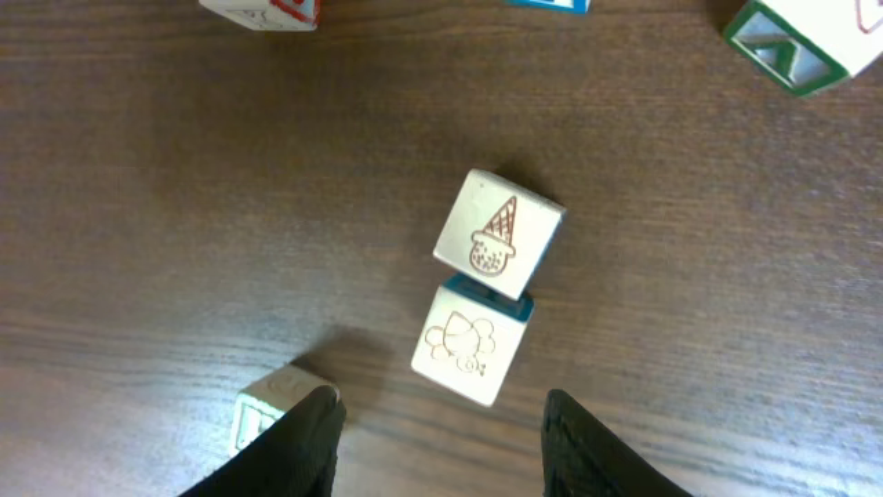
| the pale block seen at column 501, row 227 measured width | 31 mm |
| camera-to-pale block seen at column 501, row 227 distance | 134 mm |
